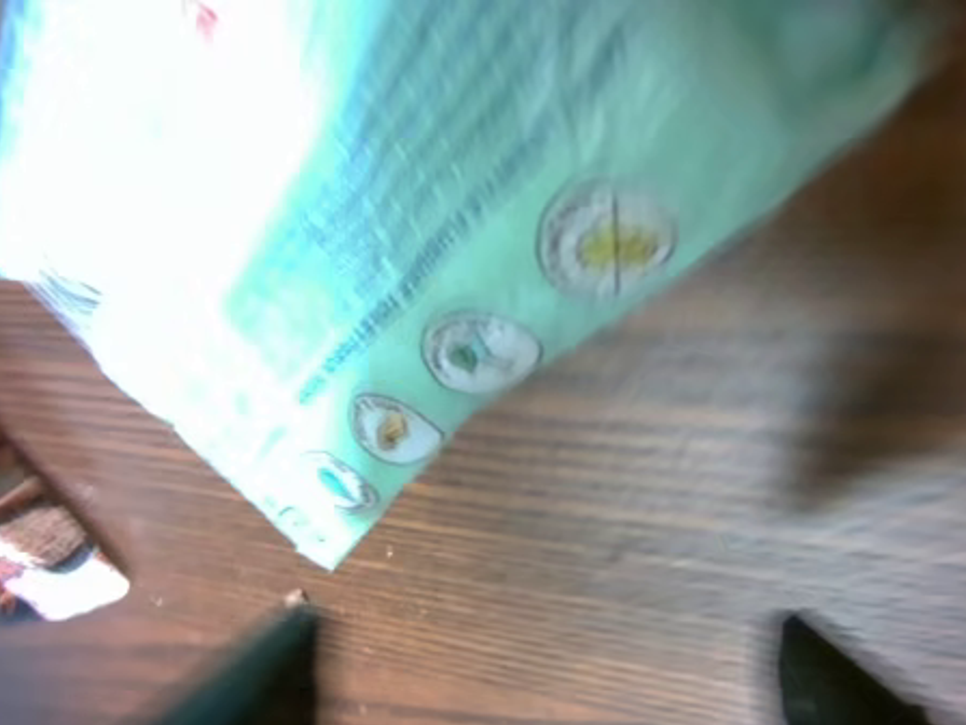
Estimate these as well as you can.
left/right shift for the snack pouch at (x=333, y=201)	left 0.025 m
